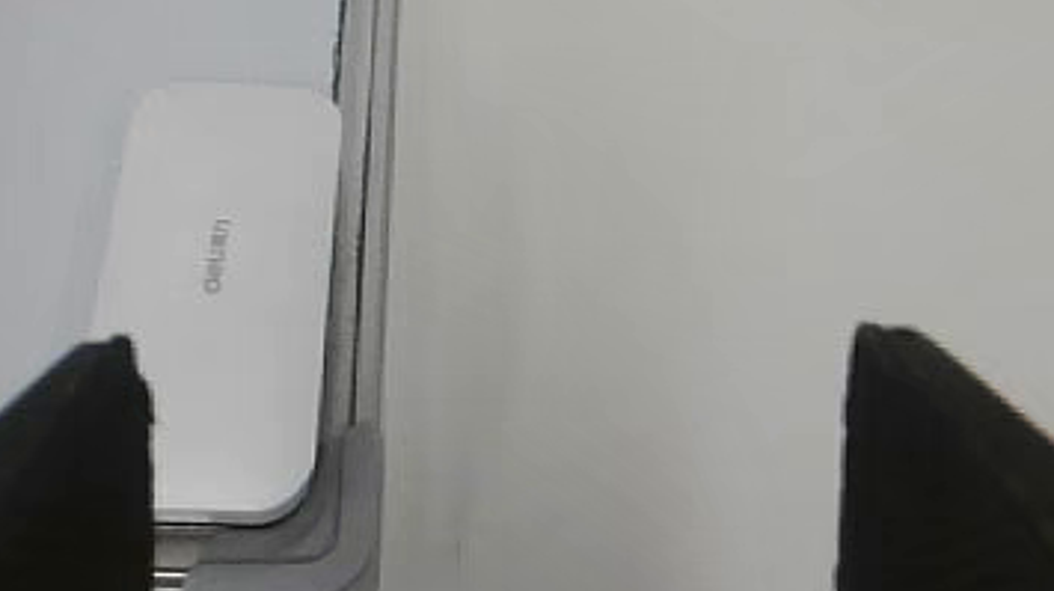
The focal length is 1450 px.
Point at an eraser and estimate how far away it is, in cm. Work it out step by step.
Pixel: (230, 301)
Edge pixels: (97, 296), (325, 313)
Size in the image = sqrt((325 - 97)**2 + (313 - 296)**2) = 229 px
Physical size ~ 6.0 cm
Distance = focal length * physical size / size in the image = 1450 * 6.0 / 229 = 38.0 cm
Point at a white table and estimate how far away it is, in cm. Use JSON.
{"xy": [740, 66], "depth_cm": 49.6}
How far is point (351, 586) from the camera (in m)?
0.372
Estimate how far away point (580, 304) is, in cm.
43.9
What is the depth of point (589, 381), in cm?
42.4
